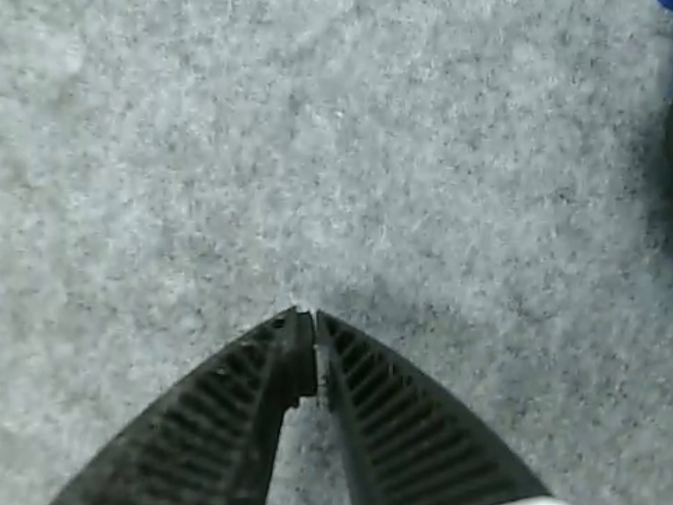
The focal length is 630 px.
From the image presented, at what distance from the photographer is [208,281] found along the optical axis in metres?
0.14

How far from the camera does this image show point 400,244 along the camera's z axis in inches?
5.55

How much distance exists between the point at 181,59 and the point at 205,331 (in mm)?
59

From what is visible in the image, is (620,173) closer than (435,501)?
No

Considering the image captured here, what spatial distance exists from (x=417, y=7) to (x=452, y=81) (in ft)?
0.06

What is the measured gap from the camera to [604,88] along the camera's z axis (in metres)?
0.15

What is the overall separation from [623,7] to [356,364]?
0.352ft

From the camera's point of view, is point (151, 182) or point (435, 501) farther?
point (151, 182)

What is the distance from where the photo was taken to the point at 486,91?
0.475 ft

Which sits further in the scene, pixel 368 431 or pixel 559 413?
pixel 559 413

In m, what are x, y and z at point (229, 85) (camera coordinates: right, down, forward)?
(-0.023, -0.037, 0.139)

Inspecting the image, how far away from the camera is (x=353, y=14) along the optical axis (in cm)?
14.3

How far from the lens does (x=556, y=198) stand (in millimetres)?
145

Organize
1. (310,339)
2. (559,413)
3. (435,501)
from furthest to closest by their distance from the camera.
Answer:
1. (559,413)
2. (310,339)
3. (435,501)

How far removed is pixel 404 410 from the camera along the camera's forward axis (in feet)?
0.33

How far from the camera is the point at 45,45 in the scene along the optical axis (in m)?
0.14

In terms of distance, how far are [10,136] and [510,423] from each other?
124 mm

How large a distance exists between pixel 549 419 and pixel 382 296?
4.7 centimetres

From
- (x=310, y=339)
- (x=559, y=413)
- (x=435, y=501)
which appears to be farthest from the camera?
(x=559, y=413)

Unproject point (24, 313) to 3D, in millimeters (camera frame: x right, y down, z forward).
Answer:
(-64, 12, 133)

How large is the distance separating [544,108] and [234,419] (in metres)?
0.10

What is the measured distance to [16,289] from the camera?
0.436 ft

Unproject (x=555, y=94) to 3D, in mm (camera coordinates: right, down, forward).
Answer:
(51, -37, 146)
